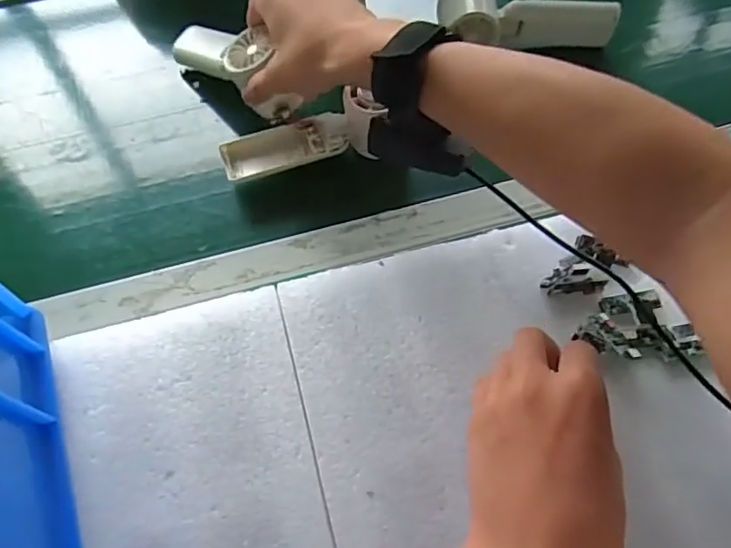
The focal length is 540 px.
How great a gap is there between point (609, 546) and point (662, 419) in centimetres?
12.2

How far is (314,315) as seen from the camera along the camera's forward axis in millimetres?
365

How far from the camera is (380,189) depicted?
506mm

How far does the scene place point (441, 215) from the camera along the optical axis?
0.449m

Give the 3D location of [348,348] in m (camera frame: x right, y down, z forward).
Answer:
(-0.011, 0.049, 0.353)

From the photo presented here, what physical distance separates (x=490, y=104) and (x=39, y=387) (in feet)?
1.053

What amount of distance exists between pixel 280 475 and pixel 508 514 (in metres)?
0.142

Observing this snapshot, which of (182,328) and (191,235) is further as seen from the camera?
(191,235)

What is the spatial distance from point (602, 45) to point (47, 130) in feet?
1.767

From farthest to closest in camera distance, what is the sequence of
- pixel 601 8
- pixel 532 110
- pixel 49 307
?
pixel 601 8 → pixel 49 307 → pixel 532 110

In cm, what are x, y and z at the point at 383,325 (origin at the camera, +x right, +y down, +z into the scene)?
(1.2, 3.5, 36.2)

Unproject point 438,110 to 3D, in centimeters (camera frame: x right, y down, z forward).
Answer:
(4.2, -9.3, 31.4)

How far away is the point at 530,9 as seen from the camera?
525mm

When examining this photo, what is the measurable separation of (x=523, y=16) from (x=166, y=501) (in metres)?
0.511

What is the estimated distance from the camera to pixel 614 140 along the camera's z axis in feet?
0.810

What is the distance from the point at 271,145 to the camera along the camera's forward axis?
47.3 cm

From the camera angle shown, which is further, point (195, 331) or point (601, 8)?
point (601, 8)

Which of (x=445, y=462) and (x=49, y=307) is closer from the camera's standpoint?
(x=445, y=462)

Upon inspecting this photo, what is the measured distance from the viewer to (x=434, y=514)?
11.80 inches

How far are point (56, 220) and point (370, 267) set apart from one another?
288 mm

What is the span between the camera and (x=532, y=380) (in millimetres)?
249

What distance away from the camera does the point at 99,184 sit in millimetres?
485

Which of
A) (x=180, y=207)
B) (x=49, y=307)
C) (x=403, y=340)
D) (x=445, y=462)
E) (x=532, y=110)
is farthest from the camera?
(x=180, y=207)
